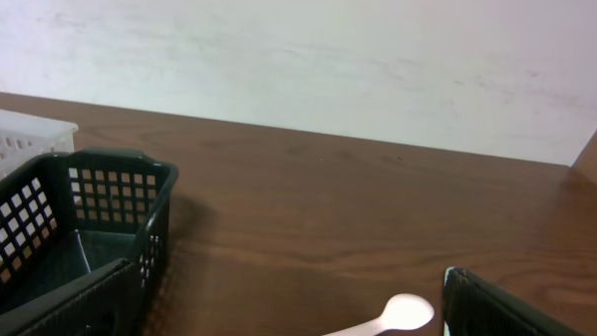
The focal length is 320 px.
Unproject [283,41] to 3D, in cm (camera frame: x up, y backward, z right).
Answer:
(20.8, -53.1, -2.5)

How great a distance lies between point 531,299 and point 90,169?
454 millimetres

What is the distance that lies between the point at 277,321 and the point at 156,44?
1.594 feet

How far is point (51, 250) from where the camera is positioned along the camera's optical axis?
295 mm

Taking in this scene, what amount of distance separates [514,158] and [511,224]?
261 millimetres

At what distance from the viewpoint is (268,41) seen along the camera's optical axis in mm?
531

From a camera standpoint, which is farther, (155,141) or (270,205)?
(155,141)

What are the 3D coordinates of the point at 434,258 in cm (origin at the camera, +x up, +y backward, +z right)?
(-10.2, -36.7, 15.3)

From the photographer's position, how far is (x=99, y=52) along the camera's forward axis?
21.75 inches

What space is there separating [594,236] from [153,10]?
28.75 inches

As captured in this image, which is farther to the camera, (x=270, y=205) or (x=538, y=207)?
(x=538, y=207)

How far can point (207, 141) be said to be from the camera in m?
0.537

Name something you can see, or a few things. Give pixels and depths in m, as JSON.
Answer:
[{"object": "black basket", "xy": [73, 212], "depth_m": 0.310}, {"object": "spoon", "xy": [384, 320], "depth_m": 0.287}]

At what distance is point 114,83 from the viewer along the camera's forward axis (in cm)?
57.9

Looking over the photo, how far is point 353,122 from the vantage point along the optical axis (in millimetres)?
609

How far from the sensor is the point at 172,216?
14.47 inches

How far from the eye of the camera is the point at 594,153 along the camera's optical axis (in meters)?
0.616

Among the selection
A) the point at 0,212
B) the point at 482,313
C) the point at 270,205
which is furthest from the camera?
the point at 270,205
